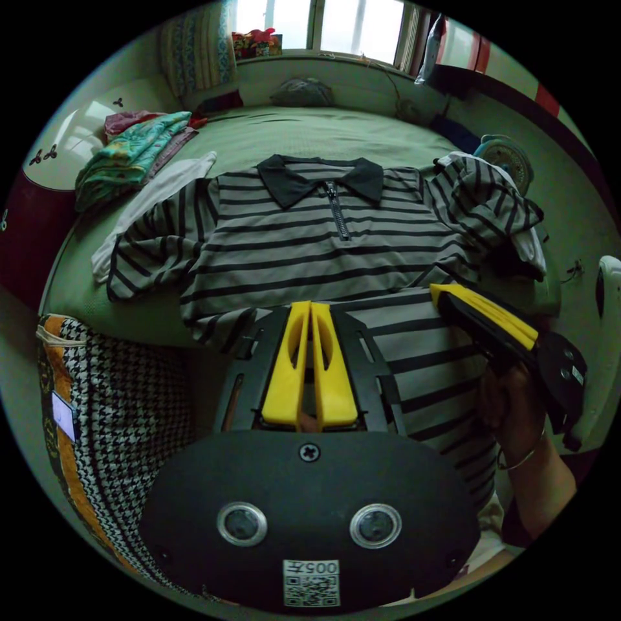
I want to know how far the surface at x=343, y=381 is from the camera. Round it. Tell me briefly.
Approximately 0.07 m.

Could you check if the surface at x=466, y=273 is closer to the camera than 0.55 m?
yep

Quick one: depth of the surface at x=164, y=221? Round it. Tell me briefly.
0.21 m or so.

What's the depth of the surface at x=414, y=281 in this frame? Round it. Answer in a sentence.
Its depth is about 0.22 m.

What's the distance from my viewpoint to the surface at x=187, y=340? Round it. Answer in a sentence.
It's 0.23 m away.

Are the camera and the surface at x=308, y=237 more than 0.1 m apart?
yep

